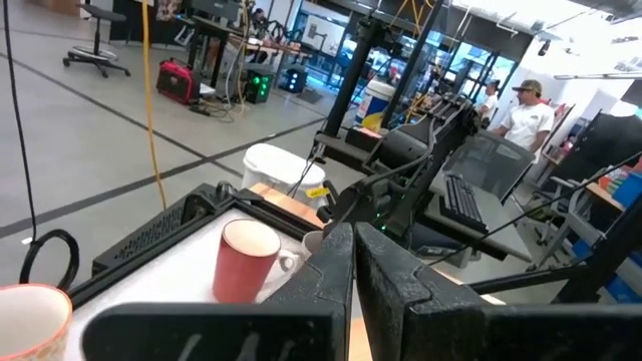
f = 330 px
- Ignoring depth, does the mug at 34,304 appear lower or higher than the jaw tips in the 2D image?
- The mug at 34,304 is lower in the 2D image.
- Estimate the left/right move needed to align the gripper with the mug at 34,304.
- Probably 30.8 cm to the left.
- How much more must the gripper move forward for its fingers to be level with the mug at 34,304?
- Something like 17.0 cm.
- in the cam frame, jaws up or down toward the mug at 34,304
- Should be down.
